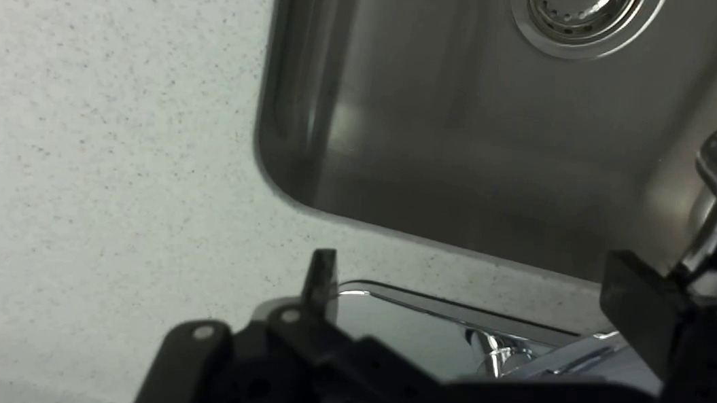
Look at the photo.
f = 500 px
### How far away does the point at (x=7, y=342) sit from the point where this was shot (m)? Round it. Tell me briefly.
I'd say 0.38 m.

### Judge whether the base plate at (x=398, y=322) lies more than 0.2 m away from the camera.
Yes

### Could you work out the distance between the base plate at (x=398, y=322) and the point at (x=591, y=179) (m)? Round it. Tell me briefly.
That's roughly 0.22 m.

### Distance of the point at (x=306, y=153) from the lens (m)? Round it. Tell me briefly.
It's roughly 0.40 m from the lens.

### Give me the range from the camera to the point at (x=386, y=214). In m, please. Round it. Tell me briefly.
About 0.37 m from the camera.

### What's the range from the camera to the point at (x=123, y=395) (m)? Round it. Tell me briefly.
0.39 m.

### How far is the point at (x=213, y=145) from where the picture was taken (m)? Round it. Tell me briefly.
0.28 m, roughly.

